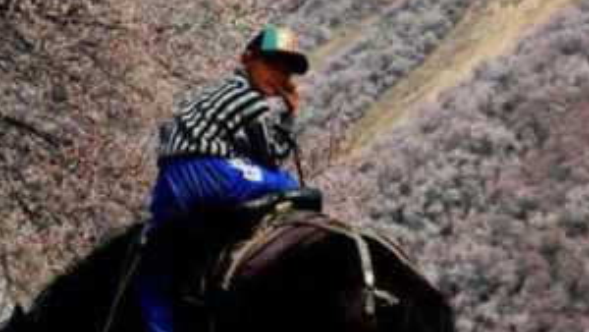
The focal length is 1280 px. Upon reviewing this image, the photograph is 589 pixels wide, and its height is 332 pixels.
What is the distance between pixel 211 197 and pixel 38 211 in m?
13.5

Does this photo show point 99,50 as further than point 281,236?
Yes

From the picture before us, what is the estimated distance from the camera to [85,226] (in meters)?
23.8

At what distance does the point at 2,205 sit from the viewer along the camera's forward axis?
2352 cm

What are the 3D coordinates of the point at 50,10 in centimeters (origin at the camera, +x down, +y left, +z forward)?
(-274, 429, 2223)

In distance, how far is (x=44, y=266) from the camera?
23832mm

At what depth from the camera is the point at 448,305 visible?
983cm

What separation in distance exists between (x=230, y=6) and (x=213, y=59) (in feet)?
4.50

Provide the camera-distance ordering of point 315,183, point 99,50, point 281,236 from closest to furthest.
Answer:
point 281,236
point 99,50
point 315,183

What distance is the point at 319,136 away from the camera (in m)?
29.0

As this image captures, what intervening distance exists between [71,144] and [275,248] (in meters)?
14.2

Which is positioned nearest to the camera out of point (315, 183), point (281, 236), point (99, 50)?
point (281, 236)

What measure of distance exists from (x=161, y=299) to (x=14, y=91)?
42.3 ft

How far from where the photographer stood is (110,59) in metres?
23.1

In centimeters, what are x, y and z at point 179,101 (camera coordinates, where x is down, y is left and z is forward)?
(-130, 229, 2546)

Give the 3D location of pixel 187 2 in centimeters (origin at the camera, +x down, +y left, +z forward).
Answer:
(-327, 214, 2557)

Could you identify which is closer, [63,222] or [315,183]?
[63,222]

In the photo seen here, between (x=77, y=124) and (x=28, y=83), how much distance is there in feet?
3.92

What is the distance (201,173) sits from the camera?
10.7 metres

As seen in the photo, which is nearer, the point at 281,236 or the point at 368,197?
the point at 281,236

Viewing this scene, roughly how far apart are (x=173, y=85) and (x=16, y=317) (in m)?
12.1

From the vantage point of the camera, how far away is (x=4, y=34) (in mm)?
22715

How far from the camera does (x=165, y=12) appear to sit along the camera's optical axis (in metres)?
25.2
